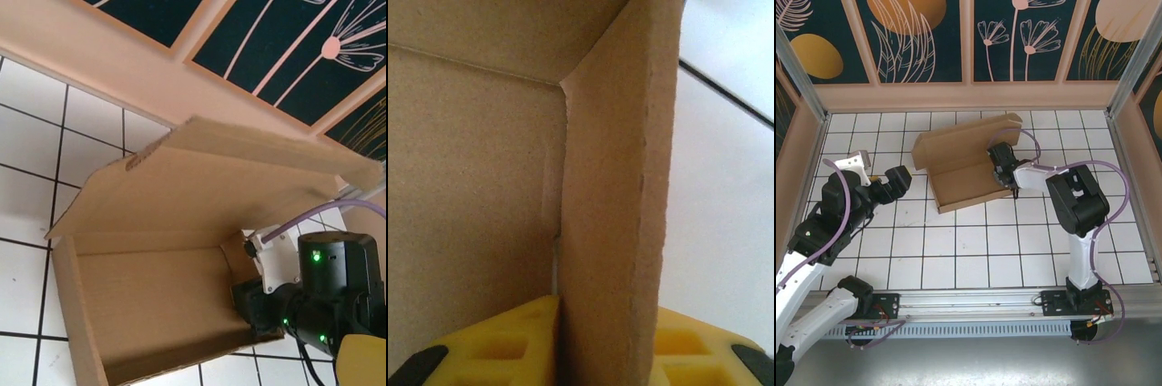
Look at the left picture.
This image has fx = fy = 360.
How long is a straight line from the fingertips to the open tray at <158, 300>? Round it. Tell me briefly.
Answer:
The open tray at <158, 300> is 14 inches away.
